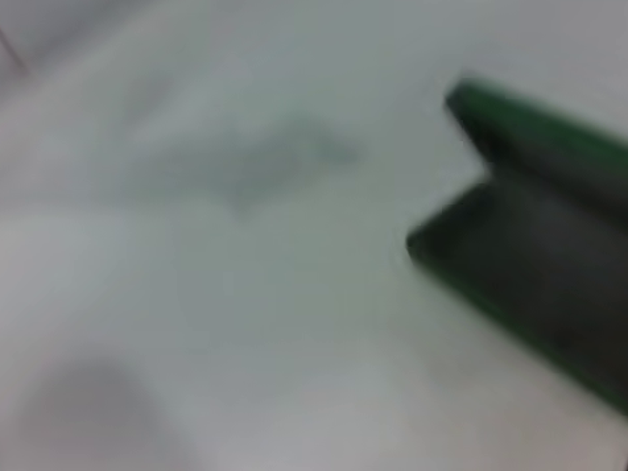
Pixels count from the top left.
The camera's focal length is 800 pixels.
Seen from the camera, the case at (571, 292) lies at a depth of 14.4in.
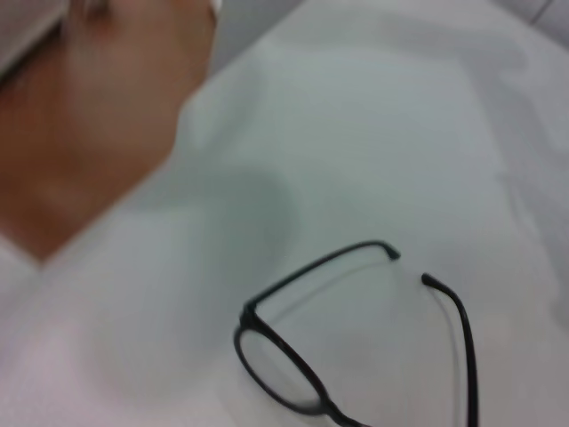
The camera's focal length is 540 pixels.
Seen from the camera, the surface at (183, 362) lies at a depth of 11.8in.
